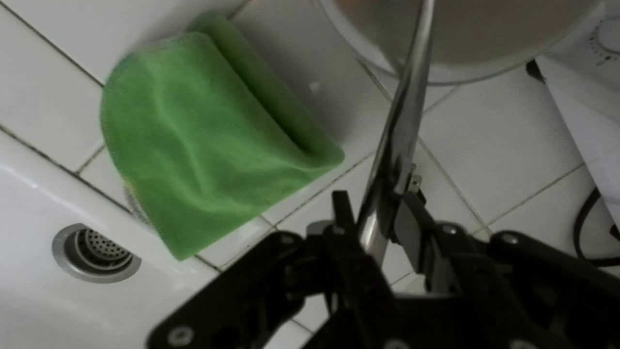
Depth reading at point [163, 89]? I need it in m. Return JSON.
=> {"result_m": 0.174}
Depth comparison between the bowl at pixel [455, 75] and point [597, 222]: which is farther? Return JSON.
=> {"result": "point [597, 222]"}
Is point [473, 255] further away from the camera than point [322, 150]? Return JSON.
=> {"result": false}
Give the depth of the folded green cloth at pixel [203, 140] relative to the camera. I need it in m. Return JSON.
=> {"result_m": 0.183}
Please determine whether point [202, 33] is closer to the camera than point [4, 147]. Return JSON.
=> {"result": true}
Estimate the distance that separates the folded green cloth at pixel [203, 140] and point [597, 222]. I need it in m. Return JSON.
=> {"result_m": 0.299}
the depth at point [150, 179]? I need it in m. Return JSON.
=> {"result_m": 0.205}
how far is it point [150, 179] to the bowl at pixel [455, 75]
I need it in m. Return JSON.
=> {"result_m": 0.171}
